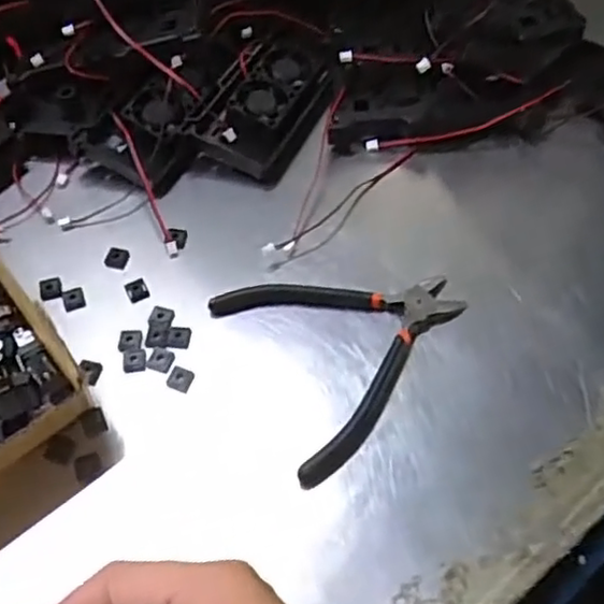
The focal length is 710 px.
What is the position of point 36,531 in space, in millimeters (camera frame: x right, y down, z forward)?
(-141, 121, 376)

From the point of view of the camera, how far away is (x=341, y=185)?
504 mm

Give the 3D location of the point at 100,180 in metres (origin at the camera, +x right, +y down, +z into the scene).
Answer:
(-0.146, -0.089, 0.509)

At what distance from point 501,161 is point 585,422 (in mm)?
212

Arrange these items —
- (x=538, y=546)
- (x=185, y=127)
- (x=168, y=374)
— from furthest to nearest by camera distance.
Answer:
(x=185, y=127), (x=168, y=374), (x=538, y=546)

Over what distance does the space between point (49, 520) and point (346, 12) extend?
41.9 cm

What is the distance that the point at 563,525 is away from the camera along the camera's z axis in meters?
0.366

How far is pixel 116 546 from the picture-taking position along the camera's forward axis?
374 millimetres

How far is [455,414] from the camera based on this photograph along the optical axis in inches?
15.81

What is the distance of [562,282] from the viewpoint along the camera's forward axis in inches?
17.85

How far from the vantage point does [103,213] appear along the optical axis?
0.494 meters

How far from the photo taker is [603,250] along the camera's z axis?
46.4 cm

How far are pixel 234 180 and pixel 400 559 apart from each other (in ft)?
0.912

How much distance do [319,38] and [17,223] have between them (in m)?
0.269

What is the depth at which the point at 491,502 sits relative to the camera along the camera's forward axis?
0.373m

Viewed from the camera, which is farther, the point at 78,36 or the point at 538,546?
the point at 78,36

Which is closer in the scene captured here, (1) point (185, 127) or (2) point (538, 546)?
(2) point (538, 546)

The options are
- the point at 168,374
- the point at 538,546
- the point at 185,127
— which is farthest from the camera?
the point at 185,127

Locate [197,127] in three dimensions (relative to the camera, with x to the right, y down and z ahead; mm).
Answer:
(-75, -126, 504)

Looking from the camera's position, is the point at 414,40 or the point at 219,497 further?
the point at 414,40

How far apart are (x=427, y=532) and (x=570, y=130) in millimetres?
320

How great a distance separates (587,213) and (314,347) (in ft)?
0.694

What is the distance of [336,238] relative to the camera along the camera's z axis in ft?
1.567
